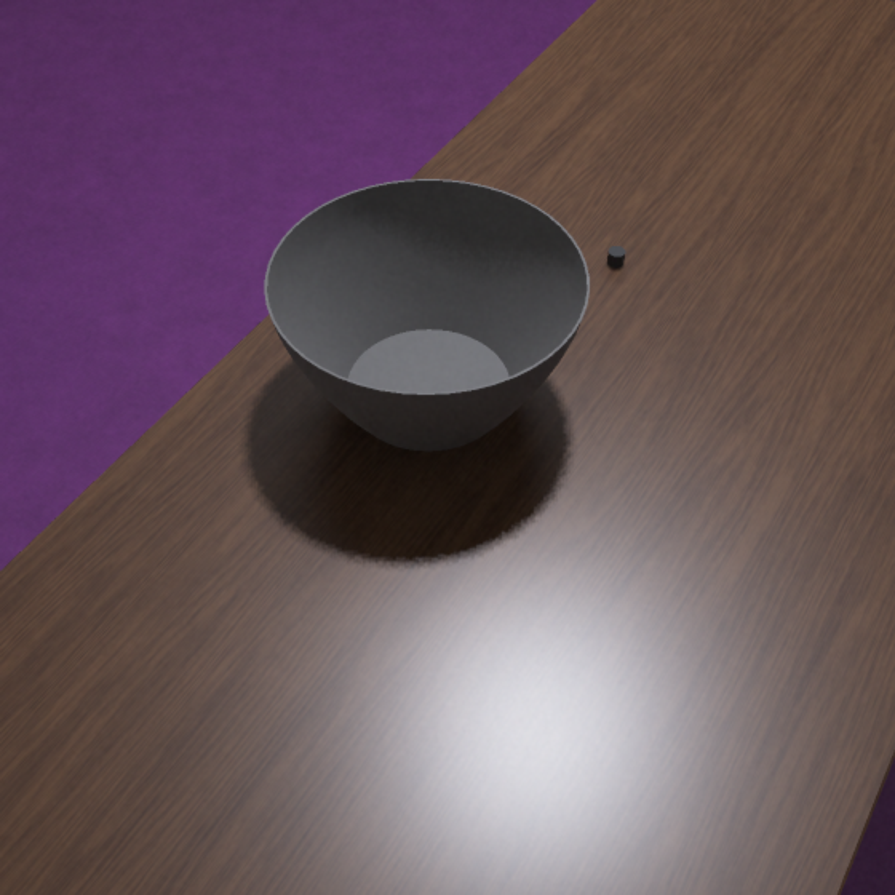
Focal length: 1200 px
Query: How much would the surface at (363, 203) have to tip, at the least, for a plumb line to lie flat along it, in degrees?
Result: approx. 12°
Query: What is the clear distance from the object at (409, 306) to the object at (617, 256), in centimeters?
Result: approx. 13.8 centimeters
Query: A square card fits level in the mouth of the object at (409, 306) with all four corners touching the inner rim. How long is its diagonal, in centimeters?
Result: approx. 24.6 centimeters
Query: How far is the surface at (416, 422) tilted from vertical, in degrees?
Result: approx. 22°
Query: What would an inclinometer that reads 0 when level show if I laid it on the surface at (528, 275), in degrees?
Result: approx. 66°
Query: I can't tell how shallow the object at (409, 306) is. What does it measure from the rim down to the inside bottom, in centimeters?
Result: approx. 12.1 centimeters
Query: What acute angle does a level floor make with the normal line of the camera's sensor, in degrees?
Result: approx. 49°
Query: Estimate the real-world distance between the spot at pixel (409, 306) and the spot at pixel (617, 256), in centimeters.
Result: approx. 20.8 centimeters
